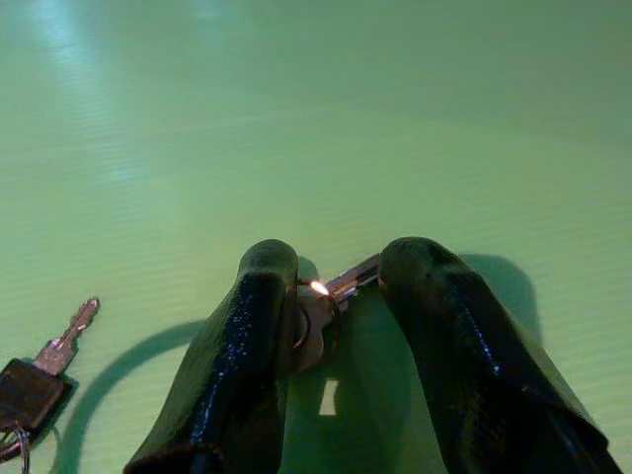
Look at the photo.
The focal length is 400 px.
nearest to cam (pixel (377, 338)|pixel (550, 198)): pixel (377, 338)
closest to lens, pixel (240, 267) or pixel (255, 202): pixel (240, 267)
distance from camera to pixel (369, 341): 10.6 centimetres
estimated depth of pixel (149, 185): 14.0 centimetres
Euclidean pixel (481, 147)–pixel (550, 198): 3.0 centimetres
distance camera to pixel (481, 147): 14.4 centimetres
